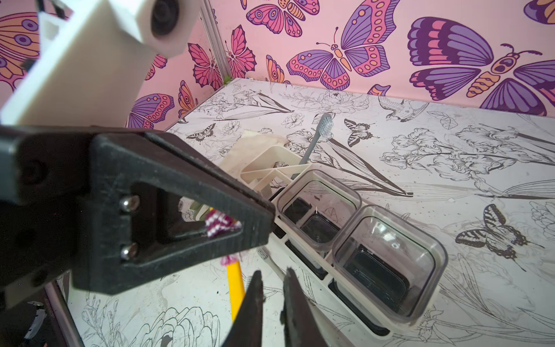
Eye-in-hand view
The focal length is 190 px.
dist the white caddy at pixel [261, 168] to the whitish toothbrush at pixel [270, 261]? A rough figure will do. 13cm.
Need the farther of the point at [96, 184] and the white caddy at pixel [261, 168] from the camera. The white caddy at pixel [261, 168].
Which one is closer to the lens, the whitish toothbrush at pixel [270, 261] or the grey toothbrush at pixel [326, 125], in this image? The grey toothbrush.
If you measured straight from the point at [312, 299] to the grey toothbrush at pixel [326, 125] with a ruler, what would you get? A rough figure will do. 21cm.
